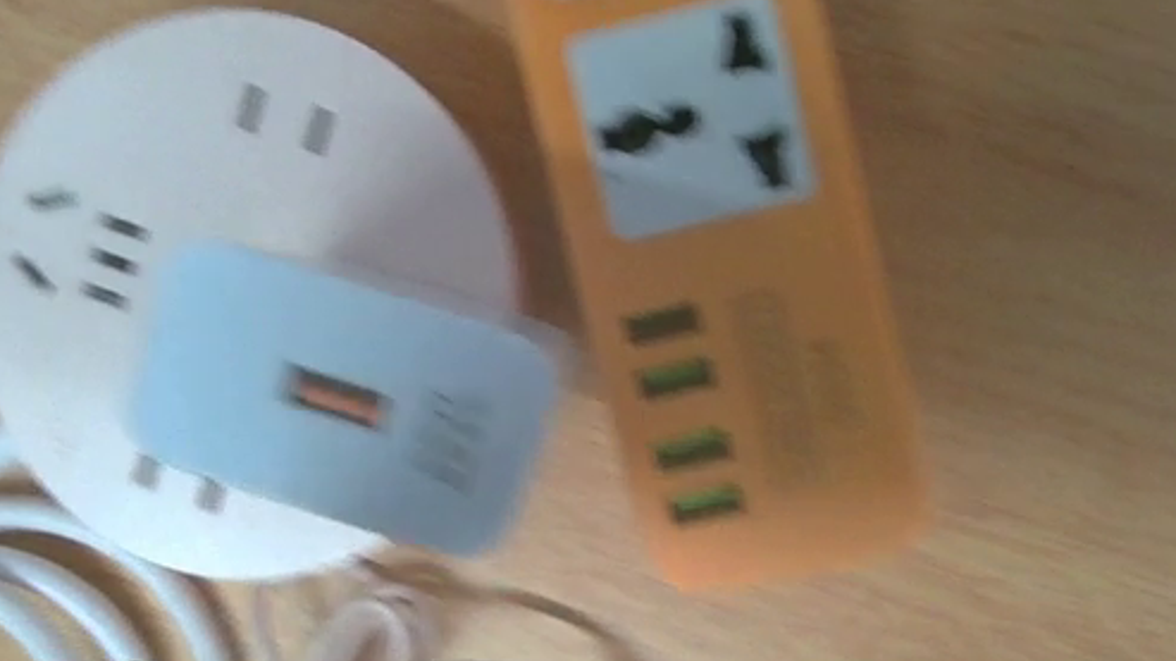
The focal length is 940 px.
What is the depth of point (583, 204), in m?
0.156
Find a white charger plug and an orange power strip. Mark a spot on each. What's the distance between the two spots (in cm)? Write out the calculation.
White charger plug: pixel (363, 404), depth: about 11.3 cm
Orange power strip: pixel (688, 89), depth: about 15.3 cm
Offset across the image: about 6.8 cm
Depth offset = 15.3 - 11.3 = 4.0 cm
Distance = sqrt(offset across the image^2 + depth offset^2) = sqrt(6.8^2 + 4.0^2) = 7.9 cm
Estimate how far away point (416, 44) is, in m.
0.186
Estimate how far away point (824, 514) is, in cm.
15.7
